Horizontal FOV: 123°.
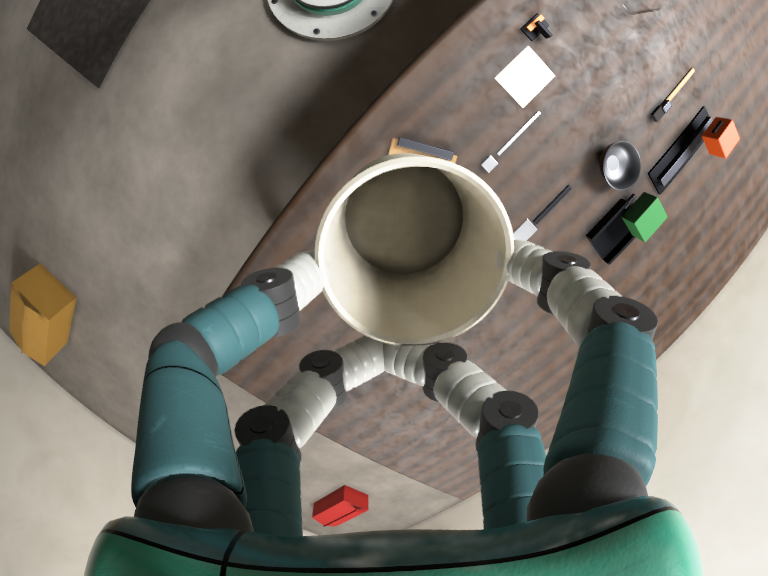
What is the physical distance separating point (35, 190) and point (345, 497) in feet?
8.913

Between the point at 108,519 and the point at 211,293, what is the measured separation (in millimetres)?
1819

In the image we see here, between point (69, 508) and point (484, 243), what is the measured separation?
279.2 centimetres

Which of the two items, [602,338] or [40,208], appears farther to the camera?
[40,208]

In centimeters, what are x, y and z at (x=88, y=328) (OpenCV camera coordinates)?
(-178.1, 24.4, 163.6)

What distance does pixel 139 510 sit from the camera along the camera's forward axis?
35mm

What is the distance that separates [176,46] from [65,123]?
2.410ft

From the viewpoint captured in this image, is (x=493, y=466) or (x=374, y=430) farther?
(x=374, y=430)

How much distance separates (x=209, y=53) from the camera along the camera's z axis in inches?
42.44

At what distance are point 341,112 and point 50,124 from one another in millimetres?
1530

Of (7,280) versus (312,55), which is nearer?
(312,55)

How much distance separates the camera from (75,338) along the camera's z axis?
1.670 metres

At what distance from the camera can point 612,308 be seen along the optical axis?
2.93 inches

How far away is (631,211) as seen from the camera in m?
0.552

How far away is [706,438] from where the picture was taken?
124.3 centimetres

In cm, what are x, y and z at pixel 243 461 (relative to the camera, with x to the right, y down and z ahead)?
(-3.8, 4.7, 8.5)

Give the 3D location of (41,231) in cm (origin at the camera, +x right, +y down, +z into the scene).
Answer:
(-193.8, -32.0, 134.9)

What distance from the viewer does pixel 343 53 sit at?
1.119 metres

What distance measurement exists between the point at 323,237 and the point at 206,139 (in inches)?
56.88

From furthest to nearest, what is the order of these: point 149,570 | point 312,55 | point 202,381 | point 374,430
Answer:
point 312,55 > point 374,430 > point 202,381 > point 149,570

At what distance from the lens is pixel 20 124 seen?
3.492ft

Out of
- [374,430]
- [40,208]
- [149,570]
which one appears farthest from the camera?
[40,208]

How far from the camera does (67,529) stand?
4.052 feet
